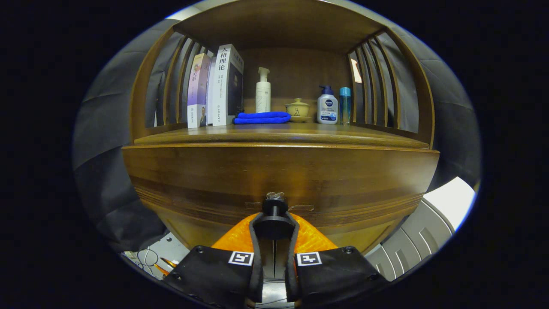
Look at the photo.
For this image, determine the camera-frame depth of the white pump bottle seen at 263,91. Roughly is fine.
Relative to the camera, the white pump bottle seen at 263,91 sits at a depth of 35 cm.
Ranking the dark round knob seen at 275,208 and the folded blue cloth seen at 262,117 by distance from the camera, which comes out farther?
Seen from the camera, of the dark round knob seen at 275,208 and the folded blue cloth seen at 262,117 the further one is the folded blue cloth.
